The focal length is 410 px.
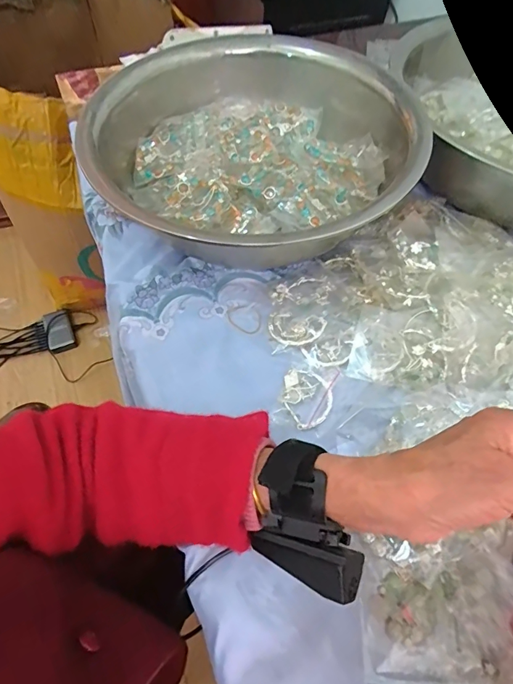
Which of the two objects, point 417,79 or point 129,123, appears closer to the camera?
point 129,123

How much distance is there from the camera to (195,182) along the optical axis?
0.44m

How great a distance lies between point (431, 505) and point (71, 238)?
1625mm

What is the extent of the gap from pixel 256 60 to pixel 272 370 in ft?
1.23

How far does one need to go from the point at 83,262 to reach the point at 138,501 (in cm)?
100.7

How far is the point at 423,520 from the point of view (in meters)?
0.21

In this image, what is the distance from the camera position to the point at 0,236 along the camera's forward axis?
4.916ft

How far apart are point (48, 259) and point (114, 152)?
1.31 m

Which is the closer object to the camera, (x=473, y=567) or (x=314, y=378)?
(x=473, y=567)

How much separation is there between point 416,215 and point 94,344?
104.9 centimetres

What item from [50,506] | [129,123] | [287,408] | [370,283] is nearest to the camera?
[50,506]

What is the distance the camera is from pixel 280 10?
893 mm

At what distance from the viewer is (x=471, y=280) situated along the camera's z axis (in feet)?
1.28

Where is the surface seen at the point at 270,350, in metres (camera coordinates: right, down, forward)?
(0.013, 0.008, 0.389)

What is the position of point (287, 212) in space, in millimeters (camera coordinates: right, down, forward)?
(32, -135, 428)

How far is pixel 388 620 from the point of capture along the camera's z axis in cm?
27.8

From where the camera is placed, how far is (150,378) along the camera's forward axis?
374 millimetres

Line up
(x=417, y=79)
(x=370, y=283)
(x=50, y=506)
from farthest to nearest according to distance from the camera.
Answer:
(x=417, y=79), (x=370, y=283), (x=50, y=506)

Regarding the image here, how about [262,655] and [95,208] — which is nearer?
[262,655]

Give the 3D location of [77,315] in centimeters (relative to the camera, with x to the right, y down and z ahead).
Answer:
(-55.8, -8.2, 128.6)

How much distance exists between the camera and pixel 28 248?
155.9cm

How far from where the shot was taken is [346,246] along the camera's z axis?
0.45 meters

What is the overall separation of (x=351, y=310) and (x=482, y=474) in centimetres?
21.6
